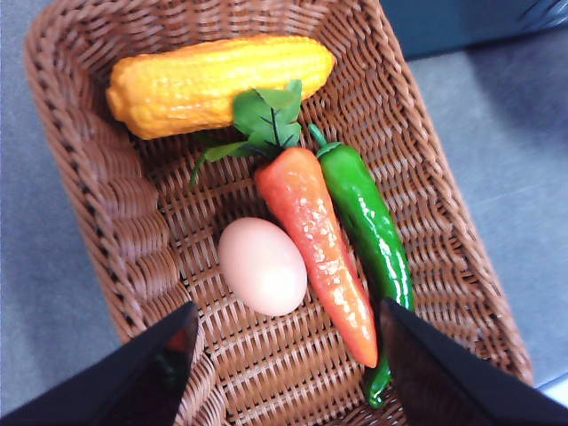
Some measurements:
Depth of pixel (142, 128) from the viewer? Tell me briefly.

The depth of pixel (142, 128) is 21.4 cm.

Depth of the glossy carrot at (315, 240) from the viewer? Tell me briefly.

The depth of the glossy carrot at (315, 240) is 23.3 cm.

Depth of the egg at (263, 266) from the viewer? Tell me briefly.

The depth of the egg at (263, 266) is 21.5 cm.

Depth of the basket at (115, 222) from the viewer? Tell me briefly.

The depth of the basket at (115, 222) is 19.4 cm.

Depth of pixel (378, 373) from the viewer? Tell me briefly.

The depth of pixel (378, 373) is 25.3 cm.

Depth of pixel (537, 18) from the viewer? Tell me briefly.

The depth of pixel (537, 18) is 36.1 cm.

